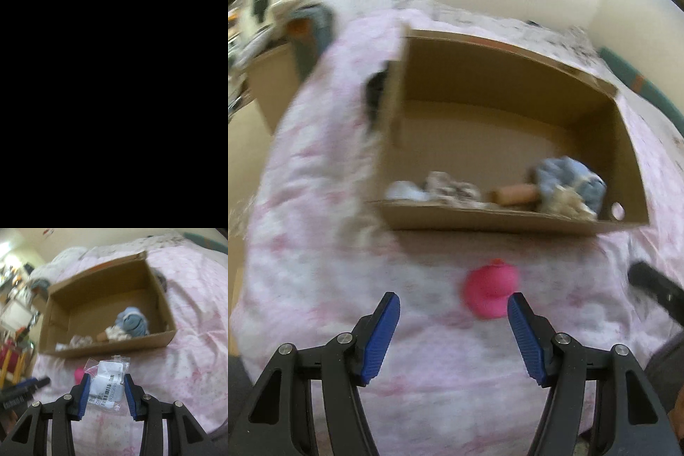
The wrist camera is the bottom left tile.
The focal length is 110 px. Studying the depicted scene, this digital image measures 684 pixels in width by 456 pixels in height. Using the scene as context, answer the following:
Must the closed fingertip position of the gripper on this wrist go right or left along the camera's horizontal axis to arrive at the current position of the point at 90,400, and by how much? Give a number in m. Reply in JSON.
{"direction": "left", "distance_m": 0.019}

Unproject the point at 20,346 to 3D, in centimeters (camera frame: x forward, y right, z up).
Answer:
(131.0, -154.5, -4.5)

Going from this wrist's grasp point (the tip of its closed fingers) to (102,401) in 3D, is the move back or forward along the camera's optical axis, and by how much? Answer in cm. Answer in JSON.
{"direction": "back", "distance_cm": 2.3}

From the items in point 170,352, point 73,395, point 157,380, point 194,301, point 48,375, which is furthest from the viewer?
point 48,375

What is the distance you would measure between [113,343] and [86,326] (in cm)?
17.3

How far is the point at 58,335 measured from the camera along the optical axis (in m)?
0.288

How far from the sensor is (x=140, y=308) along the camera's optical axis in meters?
0.268

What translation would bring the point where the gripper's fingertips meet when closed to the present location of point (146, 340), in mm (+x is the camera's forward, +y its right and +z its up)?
(34, 56, 48)

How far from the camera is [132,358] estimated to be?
0.214m

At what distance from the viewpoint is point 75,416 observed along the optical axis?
0.059 m

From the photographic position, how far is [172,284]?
294mm

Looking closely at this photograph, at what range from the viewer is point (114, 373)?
0.401 ft

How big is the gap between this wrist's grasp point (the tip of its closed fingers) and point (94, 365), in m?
0.025

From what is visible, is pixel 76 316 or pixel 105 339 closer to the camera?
pixel 105 339

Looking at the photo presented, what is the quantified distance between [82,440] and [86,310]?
34.8 centimetres

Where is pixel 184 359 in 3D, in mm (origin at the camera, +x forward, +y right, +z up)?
(170, 134, -30)

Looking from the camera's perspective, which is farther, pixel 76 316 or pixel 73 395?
pixel 76 316

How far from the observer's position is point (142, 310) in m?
0.264

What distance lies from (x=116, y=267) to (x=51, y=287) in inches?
8.36

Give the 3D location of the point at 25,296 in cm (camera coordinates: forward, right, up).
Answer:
(192.3, -227.1, 124.8)

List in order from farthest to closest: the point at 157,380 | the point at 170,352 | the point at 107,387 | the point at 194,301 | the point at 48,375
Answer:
the point at 48,375
the point at 194,301
the point at 170,352
the point at 157,380
the point at 107,387

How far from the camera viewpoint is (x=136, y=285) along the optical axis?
10.52 inches

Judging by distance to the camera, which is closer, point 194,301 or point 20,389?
point 20,389

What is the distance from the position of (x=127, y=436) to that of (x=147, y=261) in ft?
1.132

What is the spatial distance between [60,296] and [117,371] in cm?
28.4

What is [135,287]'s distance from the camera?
27.5 centimetres

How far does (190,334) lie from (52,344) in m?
0.352
